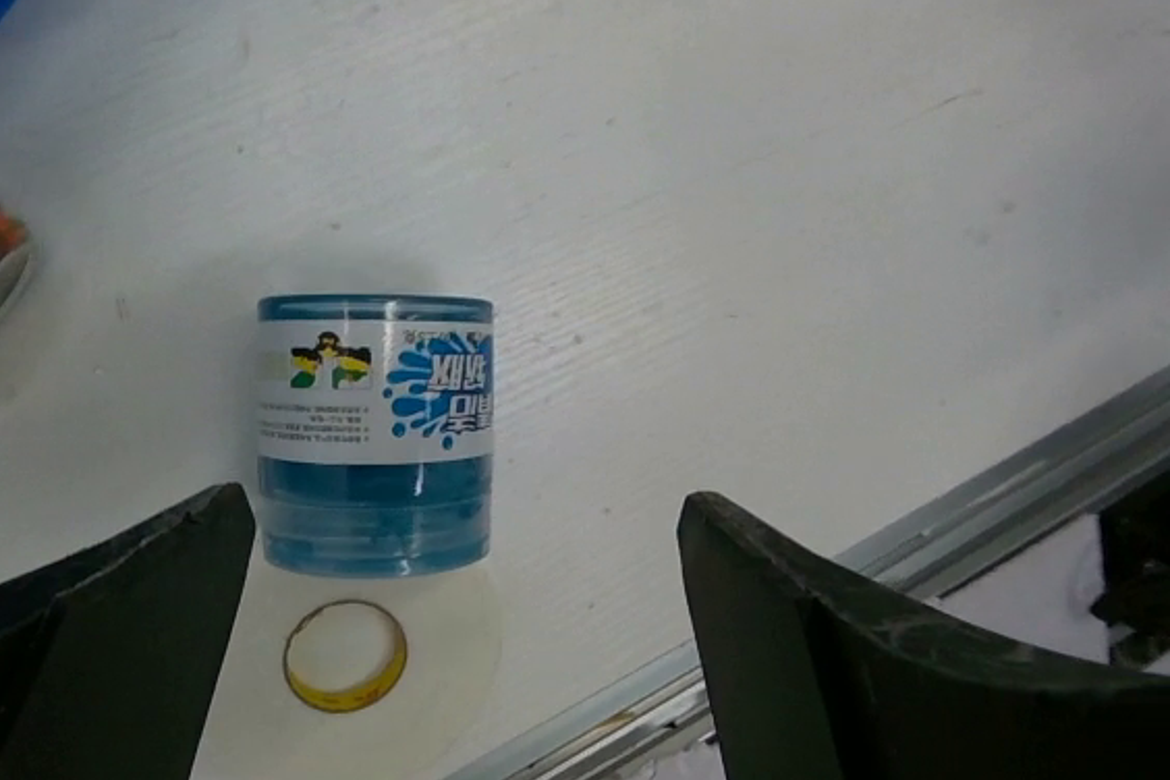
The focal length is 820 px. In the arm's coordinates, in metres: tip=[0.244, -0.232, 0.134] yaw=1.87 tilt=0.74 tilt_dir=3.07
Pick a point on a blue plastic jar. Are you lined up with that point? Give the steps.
Blue plastic jar: pixel (374, 384)
Spot straight below the gripper: (401, 439)
Offset right in the picture ≈ -0.005 m
Offset up in the picture ≈ 0.013 m
Picture right, in the arm's axes = (cos(yaw), sin(yaw)) = (cos(1.87), sin(1.87)) = (-0.295, 0.956)
Picture up, in the arm's axes = (-sin(yaw), cos(yaw)) = (-0.956, -0.295)
Move = offset right * picture right + offset up * picture up = -0.005 * (-0.295, 0.956) + 0.013 * (-0.956, -0.295) = (-0.011, -0.009) m
Goal = tip + move = (0.244, -0.232) + (-0.011, -0.009) = (0.233, -0.241) m
Distance to move = sqrt((-0.011)^2 + (-0.009)^2) = 0.014 m
Lined up (within 0.02 m)? 0.014 < 0.02, so yes
